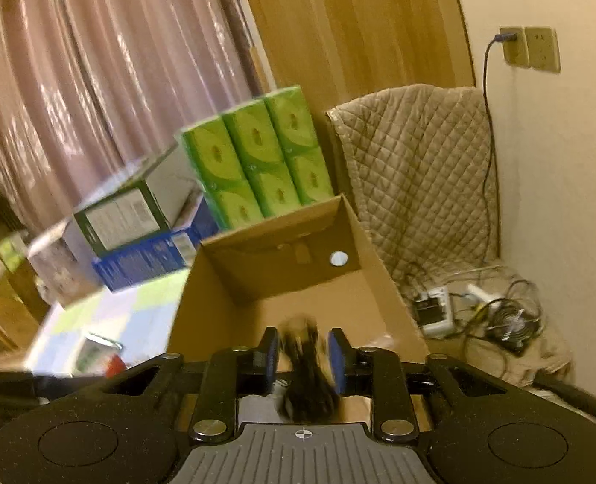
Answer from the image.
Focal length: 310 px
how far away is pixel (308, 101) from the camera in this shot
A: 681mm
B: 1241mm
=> A
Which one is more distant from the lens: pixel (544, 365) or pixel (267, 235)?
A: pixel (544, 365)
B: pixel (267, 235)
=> A
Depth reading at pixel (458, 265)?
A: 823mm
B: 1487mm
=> A
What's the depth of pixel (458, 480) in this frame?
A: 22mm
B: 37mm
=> B
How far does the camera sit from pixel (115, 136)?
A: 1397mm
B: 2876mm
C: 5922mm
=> A
